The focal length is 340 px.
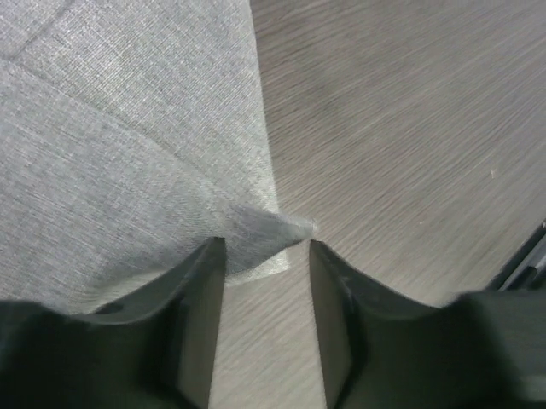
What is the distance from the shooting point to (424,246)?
26.9 cm

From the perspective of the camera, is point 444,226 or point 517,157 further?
point 517,157

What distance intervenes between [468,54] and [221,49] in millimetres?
232

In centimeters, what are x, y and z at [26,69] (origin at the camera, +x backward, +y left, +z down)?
(-13.4, 10.0, -5.5)

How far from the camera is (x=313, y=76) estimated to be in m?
0.205

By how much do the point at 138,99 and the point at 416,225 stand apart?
0.708ft

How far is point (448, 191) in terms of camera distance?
0.279 meters

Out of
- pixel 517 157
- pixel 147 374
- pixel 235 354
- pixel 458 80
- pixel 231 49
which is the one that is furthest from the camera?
pixel 517 157

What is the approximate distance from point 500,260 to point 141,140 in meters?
0.346

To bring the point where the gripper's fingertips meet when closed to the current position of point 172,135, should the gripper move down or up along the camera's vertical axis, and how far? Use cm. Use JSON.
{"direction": "up", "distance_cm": 5.3}

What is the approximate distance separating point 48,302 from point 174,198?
0.071 m

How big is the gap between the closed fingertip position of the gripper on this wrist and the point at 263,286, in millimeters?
57

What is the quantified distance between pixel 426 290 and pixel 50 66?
28.7cm

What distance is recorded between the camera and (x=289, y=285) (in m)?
0.207

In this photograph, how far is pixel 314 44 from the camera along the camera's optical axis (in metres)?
0.204

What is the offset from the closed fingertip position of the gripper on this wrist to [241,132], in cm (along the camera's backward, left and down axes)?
(-2.6, 1.4, -5.7)

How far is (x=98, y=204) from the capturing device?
0.151 metres

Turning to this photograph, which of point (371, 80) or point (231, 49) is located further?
point (371, 80)

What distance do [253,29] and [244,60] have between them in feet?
0.102

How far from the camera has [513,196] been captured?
33.3 centimetres

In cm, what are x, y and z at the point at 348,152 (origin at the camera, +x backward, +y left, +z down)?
(-22.3, -5.0, -3.6)

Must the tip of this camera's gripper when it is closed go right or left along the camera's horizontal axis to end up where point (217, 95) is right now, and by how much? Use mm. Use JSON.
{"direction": "left", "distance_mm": 25}

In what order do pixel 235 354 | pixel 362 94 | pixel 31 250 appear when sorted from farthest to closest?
pixel 362 94
pixel 235 354
pixel 31 250

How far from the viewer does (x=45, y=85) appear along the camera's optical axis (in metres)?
0.137

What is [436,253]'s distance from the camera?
278 mm

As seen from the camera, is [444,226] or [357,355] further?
[444,226]

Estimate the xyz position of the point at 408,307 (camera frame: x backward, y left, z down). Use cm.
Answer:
(-7.4, -3.0, 2.2)
